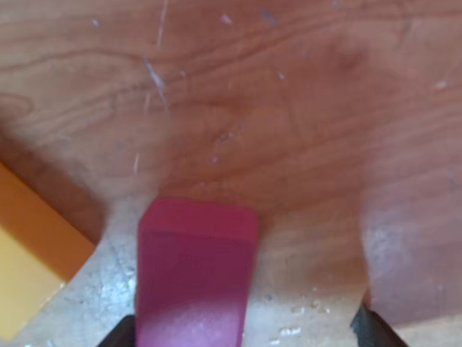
To center on the small magenta block located at (192, 306), the arm must translate left.
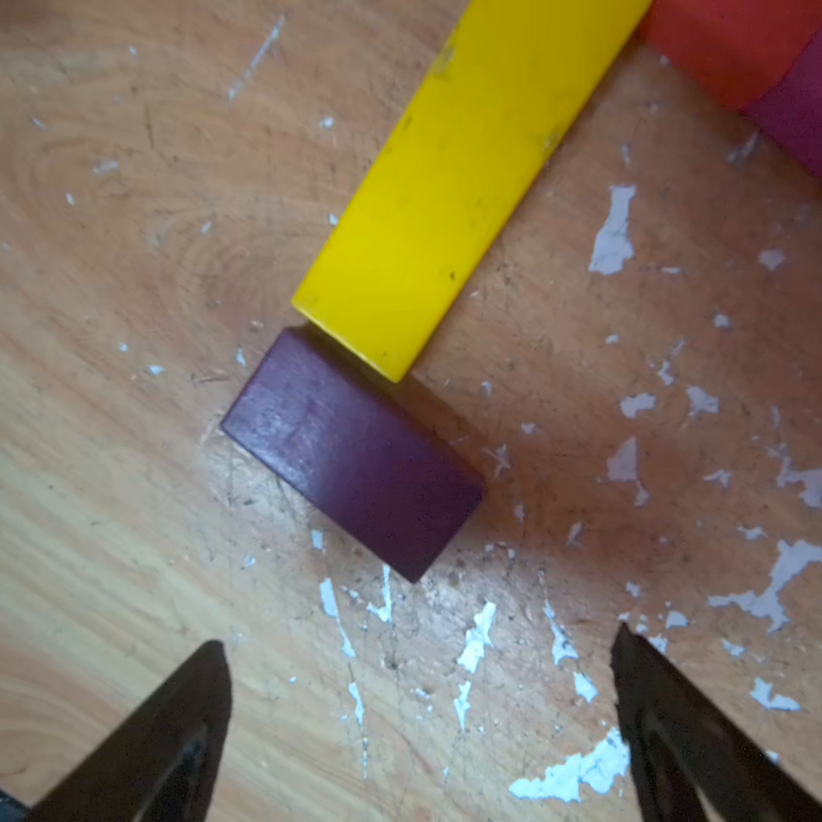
To center on the purple block located at (354, 454), the arm must translate left.
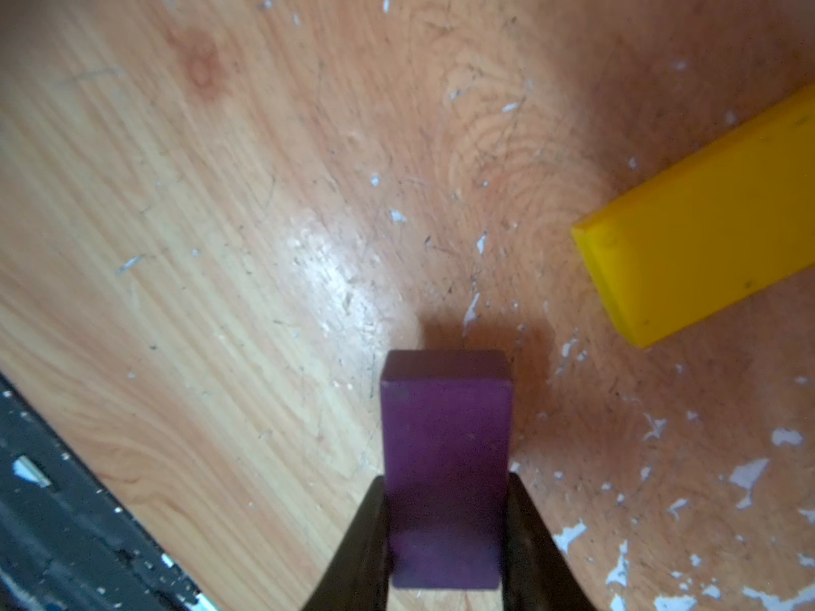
To center on the long yellow block located at (745, 205), the arm must translate right.
